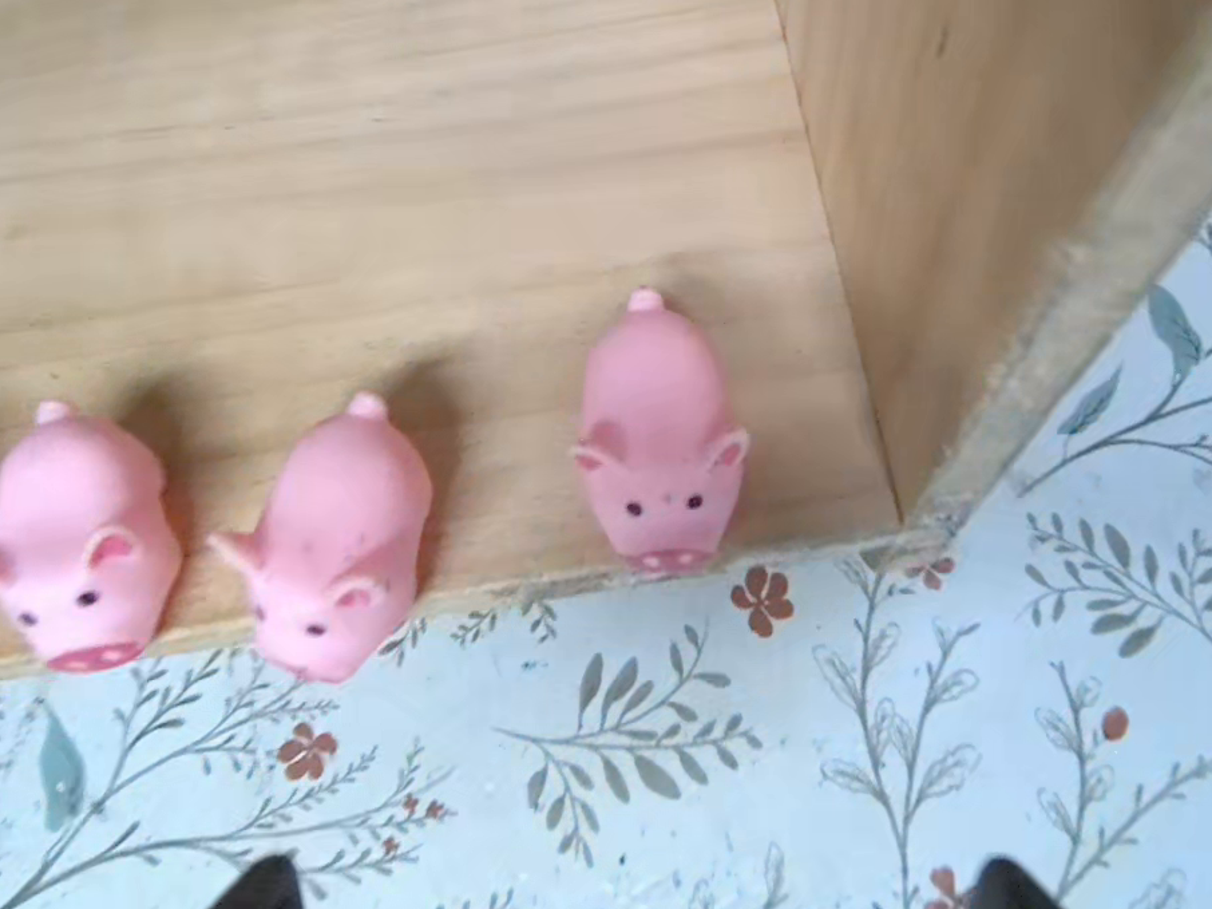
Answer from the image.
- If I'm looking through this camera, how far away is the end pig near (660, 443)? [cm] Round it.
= 17
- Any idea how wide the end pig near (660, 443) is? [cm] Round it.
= 3
